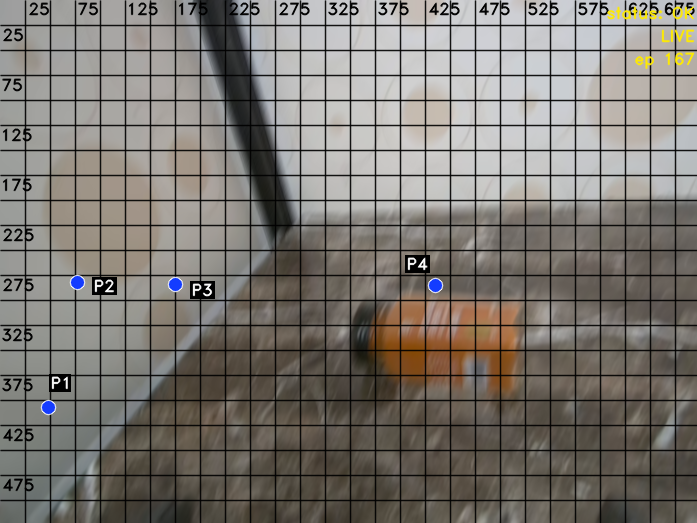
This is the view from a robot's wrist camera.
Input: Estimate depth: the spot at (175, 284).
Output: 43.1 centimeters
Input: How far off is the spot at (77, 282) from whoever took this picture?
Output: 34.0 centimeters
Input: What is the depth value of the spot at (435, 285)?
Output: 35.6 centimeters
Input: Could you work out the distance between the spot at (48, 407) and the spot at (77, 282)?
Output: 8.7 centimeters
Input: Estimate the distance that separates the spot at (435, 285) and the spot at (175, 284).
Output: 26.0 centimeters
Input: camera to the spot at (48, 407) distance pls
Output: 31.3 centimeters
